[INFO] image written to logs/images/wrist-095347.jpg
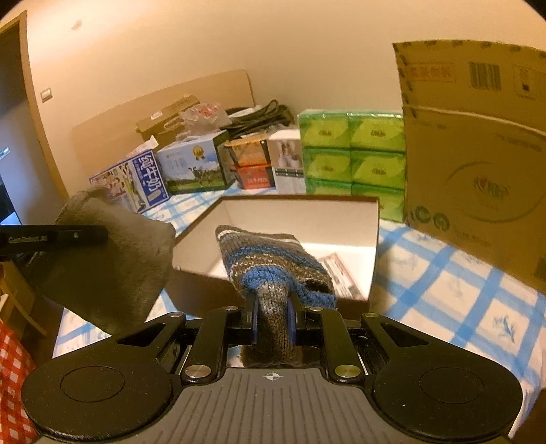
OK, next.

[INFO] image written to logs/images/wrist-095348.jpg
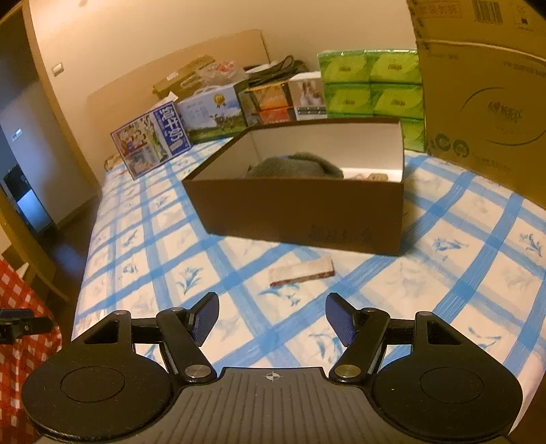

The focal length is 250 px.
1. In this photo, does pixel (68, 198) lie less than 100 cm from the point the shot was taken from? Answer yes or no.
No
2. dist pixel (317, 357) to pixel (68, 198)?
317.7 cm
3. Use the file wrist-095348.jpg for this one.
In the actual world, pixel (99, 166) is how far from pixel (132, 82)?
62.3 cm
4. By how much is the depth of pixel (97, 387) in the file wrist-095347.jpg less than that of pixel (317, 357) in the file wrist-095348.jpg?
20.9 cm
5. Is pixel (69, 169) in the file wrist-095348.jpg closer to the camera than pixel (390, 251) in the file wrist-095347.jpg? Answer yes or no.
No
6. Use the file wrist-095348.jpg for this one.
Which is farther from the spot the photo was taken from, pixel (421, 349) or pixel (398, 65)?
Pixel (398, 65)
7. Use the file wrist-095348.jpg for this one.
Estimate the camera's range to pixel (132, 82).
125.6 cm
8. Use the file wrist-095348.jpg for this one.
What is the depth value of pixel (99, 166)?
145.1 cm
